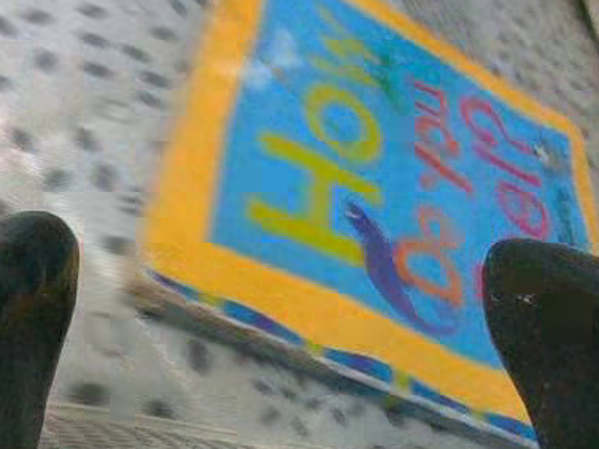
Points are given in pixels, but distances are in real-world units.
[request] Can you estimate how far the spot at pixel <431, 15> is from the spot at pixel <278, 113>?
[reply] 5.2 inches.
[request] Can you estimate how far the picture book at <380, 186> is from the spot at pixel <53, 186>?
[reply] 4.1 inches.
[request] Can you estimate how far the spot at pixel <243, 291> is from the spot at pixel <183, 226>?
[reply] 0.9 inches.
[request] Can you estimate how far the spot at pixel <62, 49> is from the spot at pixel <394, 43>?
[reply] 5.3 inches.
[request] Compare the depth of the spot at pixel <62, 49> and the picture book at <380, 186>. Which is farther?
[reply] The picture book at <380, 186>.
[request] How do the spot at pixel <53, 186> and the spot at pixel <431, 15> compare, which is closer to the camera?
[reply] The spot at pixel <53, 186>.
